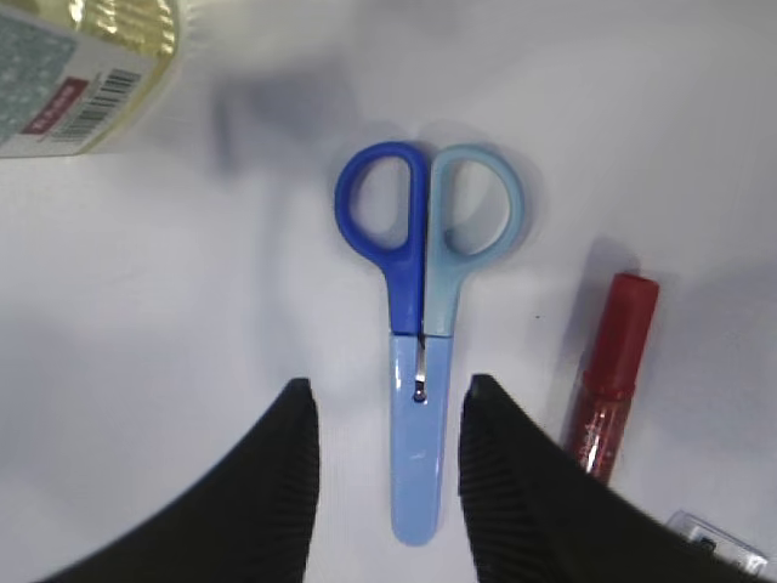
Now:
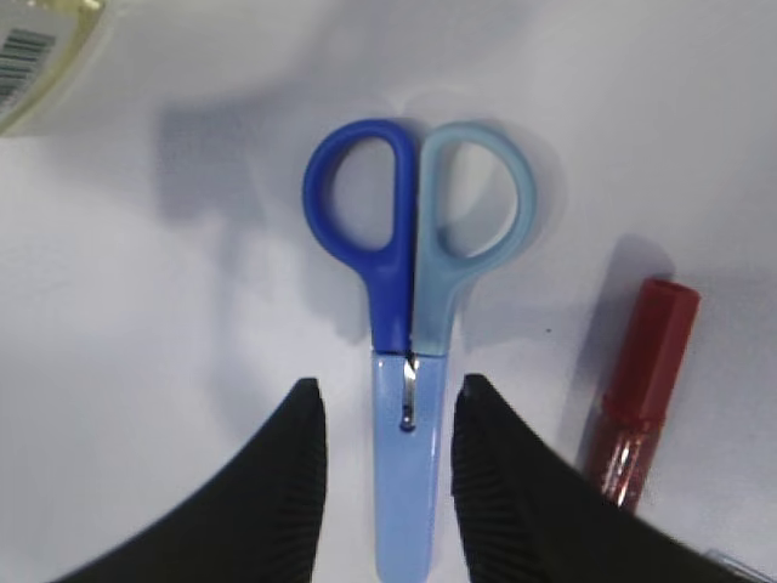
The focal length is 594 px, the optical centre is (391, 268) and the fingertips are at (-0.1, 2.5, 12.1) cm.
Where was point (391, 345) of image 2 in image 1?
[405, 327]
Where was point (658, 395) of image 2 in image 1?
[628, 370]
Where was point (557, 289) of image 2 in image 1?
[544, 282]
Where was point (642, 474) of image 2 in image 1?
[618, 436]
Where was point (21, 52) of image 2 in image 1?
[116, 86]
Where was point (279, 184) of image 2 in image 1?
[314, 194]
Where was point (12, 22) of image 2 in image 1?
[113, 63]
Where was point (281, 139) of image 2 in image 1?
[316, 157]
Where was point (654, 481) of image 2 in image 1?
[628, 442]
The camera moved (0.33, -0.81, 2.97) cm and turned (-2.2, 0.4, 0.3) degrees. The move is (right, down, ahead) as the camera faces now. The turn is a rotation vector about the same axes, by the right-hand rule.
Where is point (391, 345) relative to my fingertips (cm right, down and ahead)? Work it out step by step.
Same point in image 1: (405, 327)
Lens distortion: small
Without the rotation = (405, 327) rotated by (2.2, -0.4, -0.3) degrees = (401, 304)
Disparity in y = 304 − 345 = -41 px
Pixels from centre = 304 − 268 = 36 px
Depth = (focal length × move down − pixels from centre × move ahead) ÷ disparity = (594 × (-0.81) − 36 × 2.97) ÷ (-41) = (-481.14 − 106.92) ÷ (-41) = -588.06 ÷ (-41) = 14.3 cm
Right of the camera = (x − centre x) × depth ÷ focal length = (391 − 391) × 14.3 ÷ 594 = 0.0 cm
Down from the camera = (y − centre y) × depth ÷ focal length = (345 − 268) × 14.3 ÷ 594 = 1.9 cm
From the fingertips = (right, down, depth) − fingertips = (0.0, 1.9, 14.3) − (-0.1, 2.5, 12.1) = (0.1, -0.6, 2.2) cm
Between the fingers? no
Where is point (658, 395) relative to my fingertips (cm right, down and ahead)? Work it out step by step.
Same point in image 1: (628, 370)
Lens distortion: small
Without the rotation = (628, 370) rotated by (2.2, -0.4, -0.3) degrees = (622, 345)
Disparity in y = 345 − 395 = -50 px
Pixels from centre = 345 − 268 = 77 px
Depth = (focal length × move down − pixels from centre × move ahead) ÷ disparity = (594 × (-0.81) − 77 × 2.97) ÷ (-50) = (-481.14 − 228.69) ÷ (-50) = -709.83 ÷ (-50) = 14.2 cm
Right of the camera = (x − centre x) × depth ÷ focal length = (658 − 391) × 14.2 ÷ 594 = 6.4 cm
Down from the camera = (y − centre y) × depth ÷ focal length = (395 − 268) × 14.2 ÷ 594 = 3.0 cm
From the fingertips = (right, down, depth) − fingertips = (6.4, 3.0, 14.2) − (-0.1, 2.5, 12.1) = (6.5, 0.5, 2.1) cm
Between the fingers? no
